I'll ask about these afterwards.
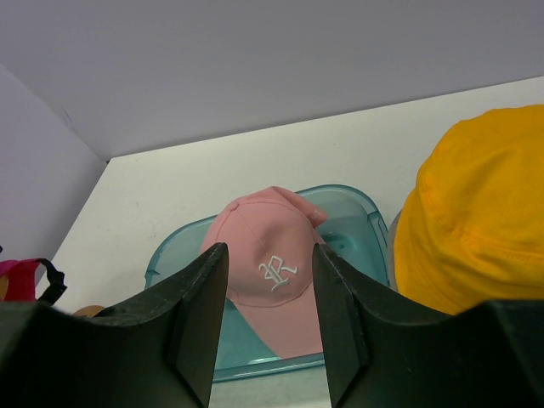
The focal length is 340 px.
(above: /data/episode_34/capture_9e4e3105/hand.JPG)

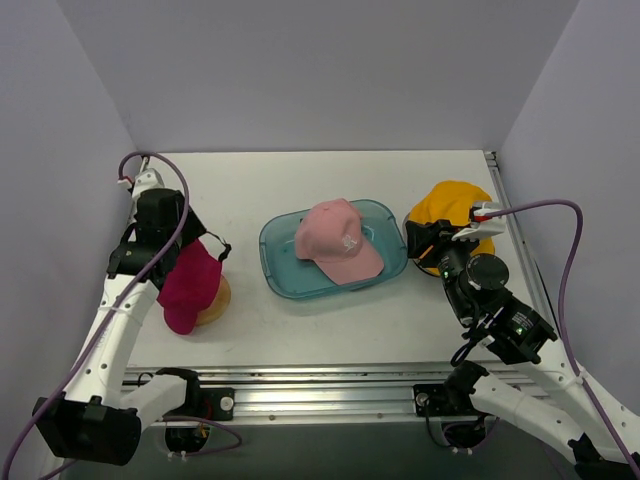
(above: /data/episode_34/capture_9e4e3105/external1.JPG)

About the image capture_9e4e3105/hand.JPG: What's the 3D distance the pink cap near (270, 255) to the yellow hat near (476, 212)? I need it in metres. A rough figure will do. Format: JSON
{"answer_m": 0.25}

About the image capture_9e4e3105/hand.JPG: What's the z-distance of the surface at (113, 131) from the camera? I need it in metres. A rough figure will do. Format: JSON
{"answer_m": 0.89}

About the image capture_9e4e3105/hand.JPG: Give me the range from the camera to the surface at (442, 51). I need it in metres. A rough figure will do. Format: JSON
{"answer_m": 0.58}

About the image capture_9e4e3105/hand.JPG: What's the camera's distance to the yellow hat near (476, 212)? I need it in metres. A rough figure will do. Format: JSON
{"answer_m": 0.23}

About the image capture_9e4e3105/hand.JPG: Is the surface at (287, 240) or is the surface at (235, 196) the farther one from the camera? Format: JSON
{"answer": "surface at (235, 196)"}

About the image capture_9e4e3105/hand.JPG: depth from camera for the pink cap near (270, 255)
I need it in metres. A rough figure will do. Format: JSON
{"answer_m": 0.43}

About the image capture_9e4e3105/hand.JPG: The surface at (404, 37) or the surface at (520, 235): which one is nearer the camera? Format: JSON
{"answer": "surface at (520, 235)"}

